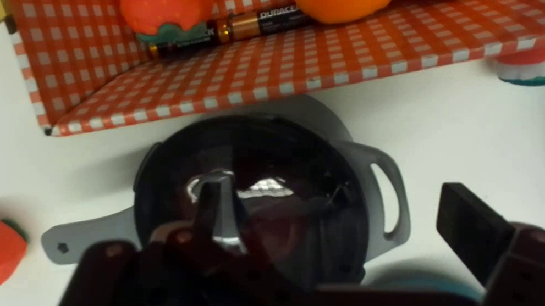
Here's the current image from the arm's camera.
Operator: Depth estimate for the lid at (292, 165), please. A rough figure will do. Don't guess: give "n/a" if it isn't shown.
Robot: About 0.17m.
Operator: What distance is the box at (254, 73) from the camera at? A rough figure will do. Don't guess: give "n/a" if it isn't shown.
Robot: About 0.18m.
